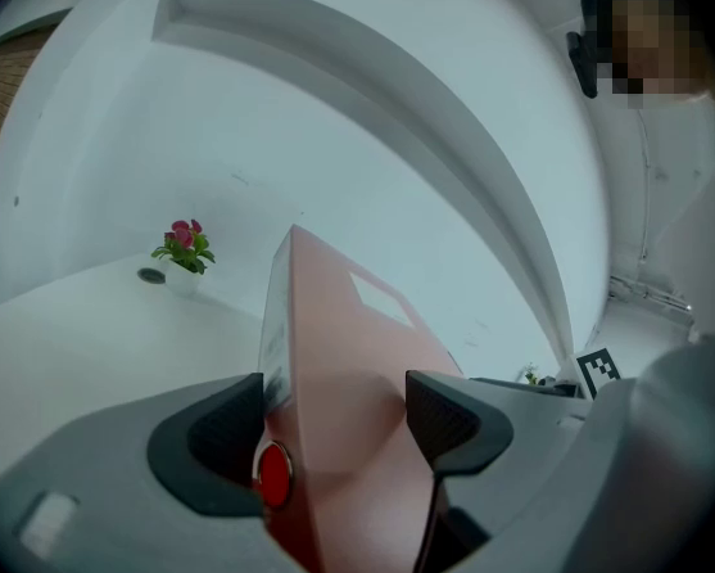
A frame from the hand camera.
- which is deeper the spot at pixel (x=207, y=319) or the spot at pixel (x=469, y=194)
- The spot at pixel (x=469, y=194).
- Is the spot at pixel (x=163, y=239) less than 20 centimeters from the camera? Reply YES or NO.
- NO.
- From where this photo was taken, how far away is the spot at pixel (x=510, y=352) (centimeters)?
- 109.8 centimeters.
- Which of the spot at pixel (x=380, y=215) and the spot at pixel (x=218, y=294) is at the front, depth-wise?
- The spot at pixel (x=218, y=294).
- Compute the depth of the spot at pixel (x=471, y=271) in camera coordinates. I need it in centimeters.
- 74.1 centimeters.
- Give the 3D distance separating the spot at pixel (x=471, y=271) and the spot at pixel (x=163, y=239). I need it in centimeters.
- 104.8 centimeters.
